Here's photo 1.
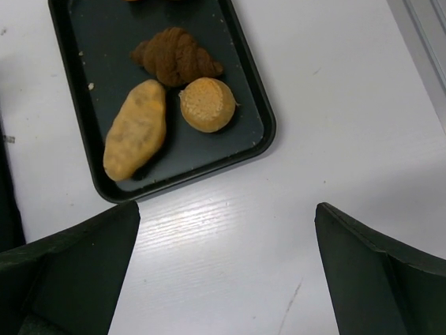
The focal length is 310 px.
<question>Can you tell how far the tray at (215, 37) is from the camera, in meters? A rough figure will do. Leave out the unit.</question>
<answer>0.41</answer>
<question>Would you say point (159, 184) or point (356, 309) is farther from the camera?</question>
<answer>point (159, 184)</answer>
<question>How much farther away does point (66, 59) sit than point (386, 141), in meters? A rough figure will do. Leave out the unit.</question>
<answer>0.07</answer>
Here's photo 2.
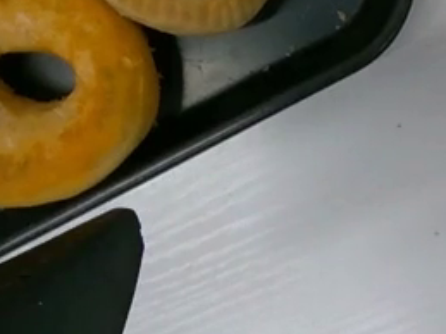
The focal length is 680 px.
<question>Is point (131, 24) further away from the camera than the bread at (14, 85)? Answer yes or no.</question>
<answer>no</answer>
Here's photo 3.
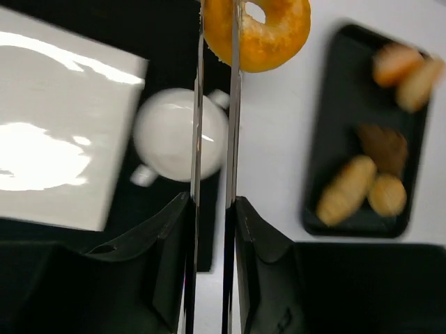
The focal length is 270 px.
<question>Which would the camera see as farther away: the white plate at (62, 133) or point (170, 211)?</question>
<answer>white plate at (62, 133)</answer>
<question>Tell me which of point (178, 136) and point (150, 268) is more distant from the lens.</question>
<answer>point (178, 136)</answer>
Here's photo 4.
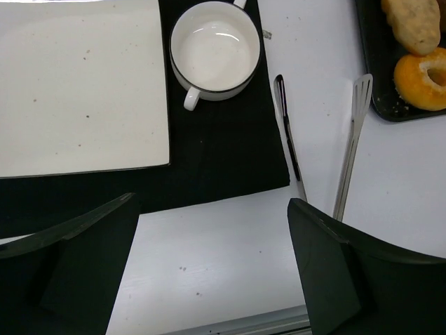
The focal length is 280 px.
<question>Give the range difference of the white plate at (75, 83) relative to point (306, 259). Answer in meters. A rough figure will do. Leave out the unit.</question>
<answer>0.22</answer>
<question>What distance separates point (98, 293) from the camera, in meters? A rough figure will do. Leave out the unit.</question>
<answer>0.10</answer>
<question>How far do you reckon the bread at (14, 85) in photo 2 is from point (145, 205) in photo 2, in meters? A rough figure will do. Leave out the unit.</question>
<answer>0.07</answer>
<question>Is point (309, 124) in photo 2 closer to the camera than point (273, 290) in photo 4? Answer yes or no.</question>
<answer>yes</answer>
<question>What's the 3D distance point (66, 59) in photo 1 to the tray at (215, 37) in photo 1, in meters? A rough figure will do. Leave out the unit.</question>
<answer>0.20</answer>
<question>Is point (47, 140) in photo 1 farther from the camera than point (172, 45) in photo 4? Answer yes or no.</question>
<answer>yes</answer>
